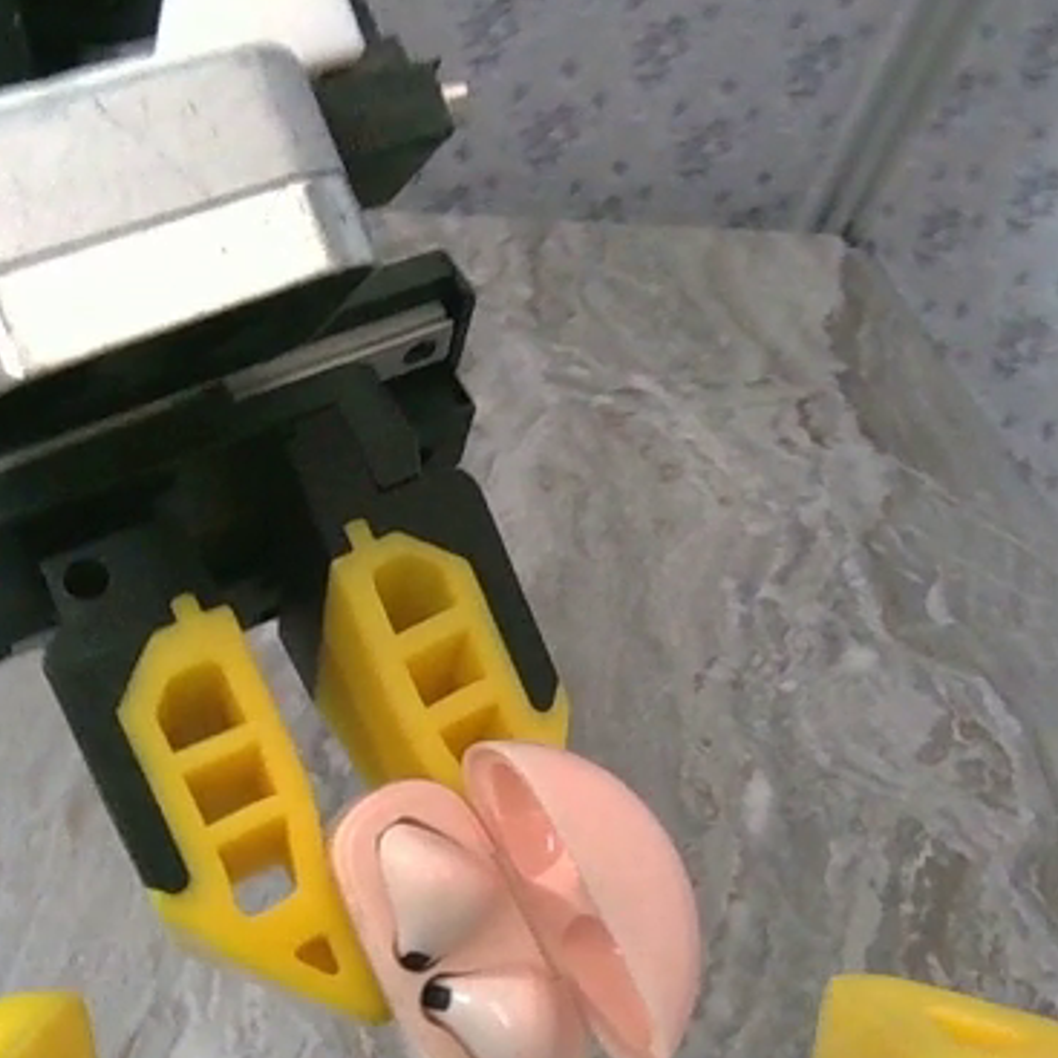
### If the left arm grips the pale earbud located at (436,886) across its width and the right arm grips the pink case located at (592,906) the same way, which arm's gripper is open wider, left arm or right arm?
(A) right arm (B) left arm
A

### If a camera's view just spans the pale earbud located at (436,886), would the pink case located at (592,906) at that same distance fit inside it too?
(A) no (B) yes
A

